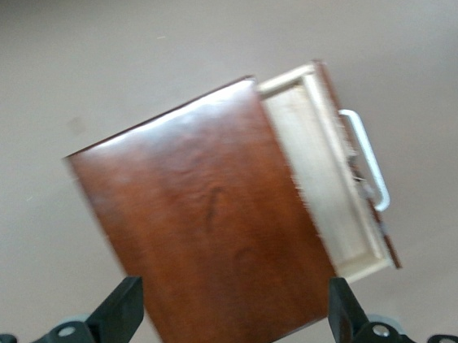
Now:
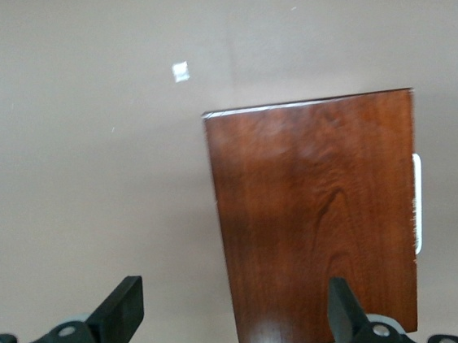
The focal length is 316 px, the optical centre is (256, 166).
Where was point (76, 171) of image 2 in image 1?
[5, 249]
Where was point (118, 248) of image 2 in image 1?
[68, 312]
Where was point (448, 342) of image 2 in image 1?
on the gripper
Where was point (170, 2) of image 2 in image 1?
[47, 66]
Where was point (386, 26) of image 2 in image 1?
[252, 27]
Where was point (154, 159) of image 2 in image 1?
[76, 214]
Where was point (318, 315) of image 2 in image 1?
[245, 319]
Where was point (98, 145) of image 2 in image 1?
[19, 217]
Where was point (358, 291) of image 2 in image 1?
[275, 282]
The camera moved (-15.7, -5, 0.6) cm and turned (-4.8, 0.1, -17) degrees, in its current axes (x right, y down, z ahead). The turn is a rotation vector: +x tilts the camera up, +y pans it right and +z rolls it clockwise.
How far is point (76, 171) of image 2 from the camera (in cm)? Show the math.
Same point in image 1: (5, 249)
Lens distortion: small
Without the rotation = (5, 249) rotated by (4.8, -0.1, 17) degrees = (-3, 146)
Shift in x = -3 − 76 = -79 px
Pixels from centre = -3 − 256 = -259 px
Depth = (focal length × move right − pixels from centre × move ahead) ÷ shift = (316 × (-15.7) − (-259) × 0.6) ÷ (-79) = (-4961.2 − (-155.4)) ÷ (-79) = -4805.8 ÷ (-79) = 60.8 cm
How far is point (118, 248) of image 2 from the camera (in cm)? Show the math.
Same point in image 1: (68, 312)
Lens distortion: small
Without the rotation = (68, 312) rotated by (4.8, -0.1, 17) degrees = (42, 223)
Shift in x = 42 − 118 = -76 px
Pixels from centre = 42 − 256 = -214 px
Depth = (focal length × move right − pixels from centre × move ahead) ÷ shift = (316 × (-15.7) − (-214) × 0.6) ÷ (-76) = (-4961.2 − (-128.4)) ÷ (-76) = -4832.8 ÷ (-76) = 63.6 cm
